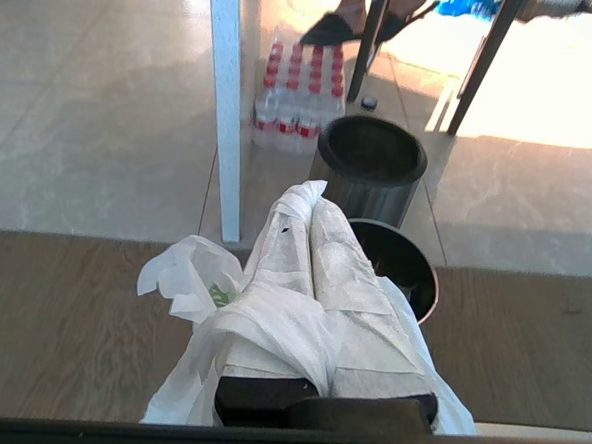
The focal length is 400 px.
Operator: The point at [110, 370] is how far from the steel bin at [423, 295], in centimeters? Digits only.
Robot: 59.3
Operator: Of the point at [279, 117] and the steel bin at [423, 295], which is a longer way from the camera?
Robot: point at [279, 117]
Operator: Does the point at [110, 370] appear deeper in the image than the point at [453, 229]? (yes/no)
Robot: No
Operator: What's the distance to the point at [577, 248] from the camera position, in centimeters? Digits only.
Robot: 109.3
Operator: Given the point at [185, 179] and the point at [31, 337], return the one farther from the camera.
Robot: point at [185, 179]
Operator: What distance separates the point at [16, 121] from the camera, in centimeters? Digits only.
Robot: 117.5
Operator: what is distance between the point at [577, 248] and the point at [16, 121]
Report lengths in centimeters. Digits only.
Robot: 164.2
